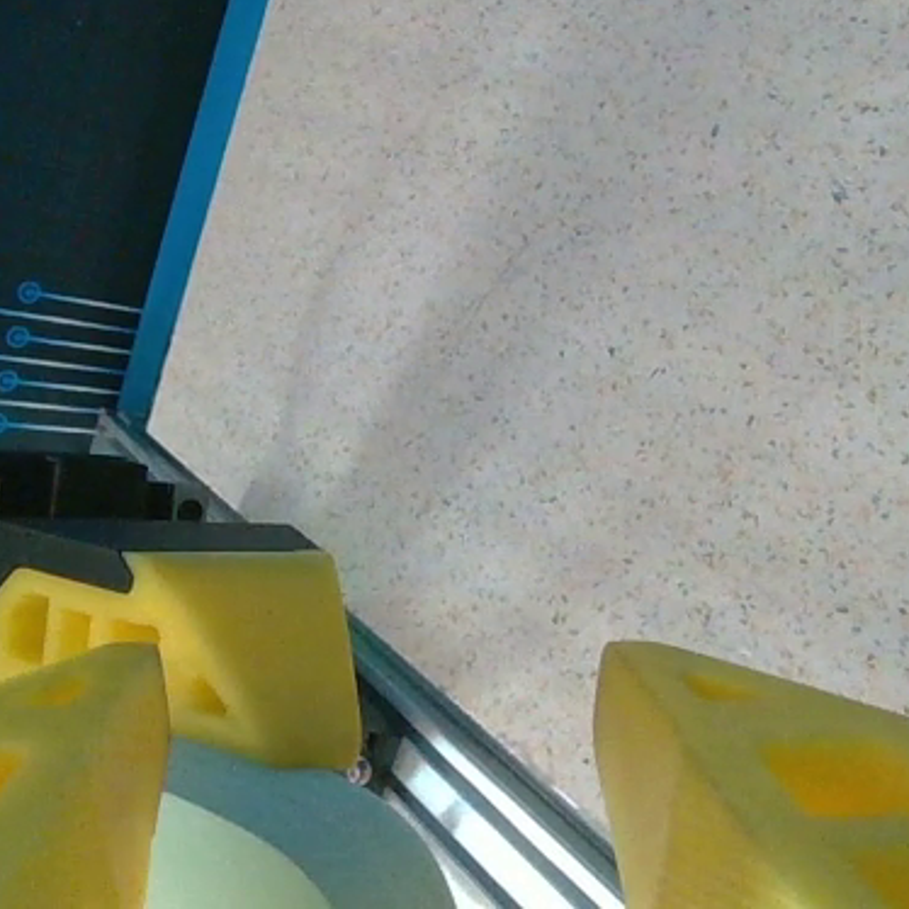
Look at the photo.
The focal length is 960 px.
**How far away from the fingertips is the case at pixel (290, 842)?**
It measures 1.0 in.

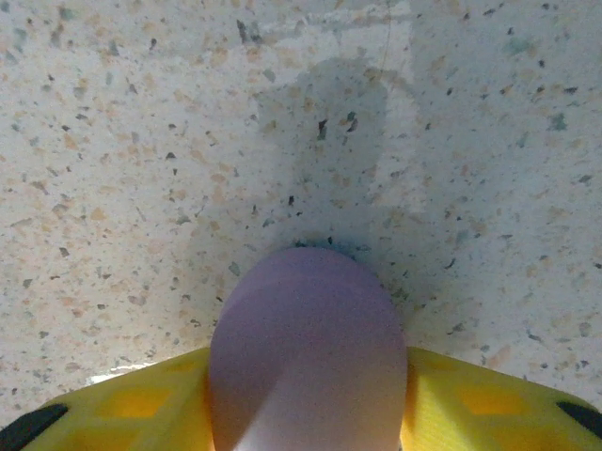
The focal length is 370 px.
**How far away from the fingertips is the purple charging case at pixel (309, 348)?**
It measures 1.0 in.

